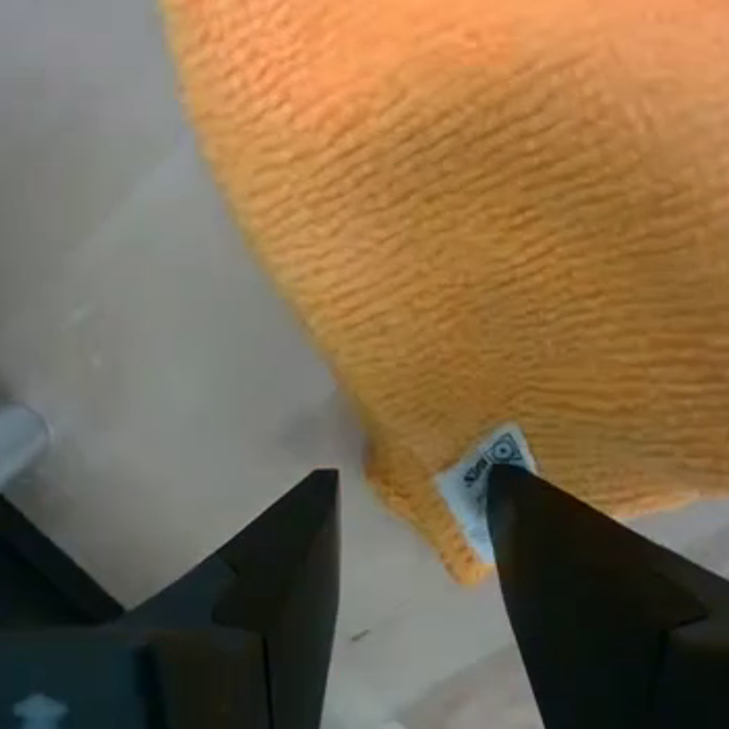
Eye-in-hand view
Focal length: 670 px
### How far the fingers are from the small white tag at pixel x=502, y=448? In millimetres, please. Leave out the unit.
17

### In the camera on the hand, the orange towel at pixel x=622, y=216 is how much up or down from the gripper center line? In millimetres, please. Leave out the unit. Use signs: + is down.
-46

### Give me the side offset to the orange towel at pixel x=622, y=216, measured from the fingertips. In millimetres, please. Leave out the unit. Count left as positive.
-26

